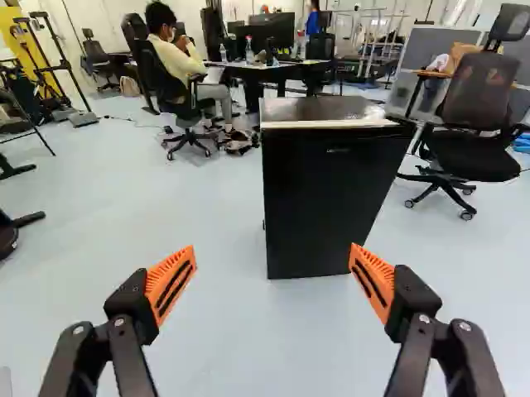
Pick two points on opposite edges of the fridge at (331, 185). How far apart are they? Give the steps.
Actual span ≈ 45.4 cm
Edges: (263, 188), (391, 184)
Span in the image = √((391 − 263)² + (188 − 184)²) = 128 px
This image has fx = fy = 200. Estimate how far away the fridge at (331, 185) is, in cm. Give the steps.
Depth = focal length × actual span / span in the image = 200 × 45.4 / 128 = 70.9 cm
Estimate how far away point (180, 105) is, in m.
1.785
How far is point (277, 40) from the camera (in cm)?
207.9
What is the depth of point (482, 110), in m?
1.262
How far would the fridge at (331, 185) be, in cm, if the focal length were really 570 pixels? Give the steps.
Depth = focal length × actual span / span in the image = 570 × 45.4 / 128 = 202.2 cm
